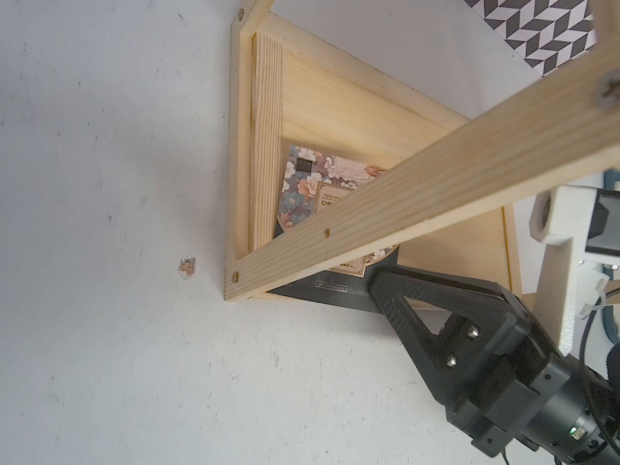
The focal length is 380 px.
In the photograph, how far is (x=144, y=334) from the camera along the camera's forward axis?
8.26 inches

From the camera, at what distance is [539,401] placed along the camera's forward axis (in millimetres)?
178

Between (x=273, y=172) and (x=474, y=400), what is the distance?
181mm

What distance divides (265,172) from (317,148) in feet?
0.166

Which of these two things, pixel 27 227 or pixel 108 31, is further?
pixel 108 31

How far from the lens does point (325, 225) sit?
15.1 centimetres

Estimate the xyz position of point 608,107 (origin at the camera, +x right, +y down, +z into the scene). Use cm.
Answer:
(5.7, -2.2, 7.1)

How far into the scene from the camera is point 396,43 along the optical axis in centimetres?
39.6

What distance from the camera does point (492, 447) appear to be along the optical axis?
0.186m

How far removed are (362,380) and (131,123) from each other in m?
0.222

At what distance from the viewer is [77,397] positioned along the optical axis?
7.40 inches

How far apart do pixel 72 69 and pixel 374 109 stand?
214 millimetres

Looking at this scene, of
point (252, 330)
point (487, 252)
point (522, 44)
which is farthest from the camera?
point (522, 44)

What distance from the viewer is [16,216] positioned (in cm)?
19.4

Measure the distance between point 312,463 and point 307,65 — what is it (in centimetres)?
26.9

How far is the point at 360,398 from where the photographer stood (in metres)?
0.273

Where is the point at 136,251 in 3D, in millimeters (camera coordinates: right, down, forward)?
(-96, 12, 218)

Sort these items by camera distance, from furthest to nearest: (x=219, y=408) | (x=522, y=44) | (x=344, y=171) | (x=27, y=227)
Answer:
(x=522, y=44)
(x=344, y=171)
(x=219, y=408)
(x=27, y=227)

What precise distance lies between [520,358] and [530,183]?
0.488 feet

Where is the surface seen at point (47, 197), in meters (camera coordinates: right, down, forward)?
(-0.131, -0.015, 0.203)

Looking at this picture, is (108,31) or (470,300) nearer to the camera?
(470,300)

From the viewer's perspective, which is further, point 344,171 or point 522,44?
point 522,44

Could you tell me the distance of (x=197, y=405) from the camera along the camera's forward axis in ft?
0.704
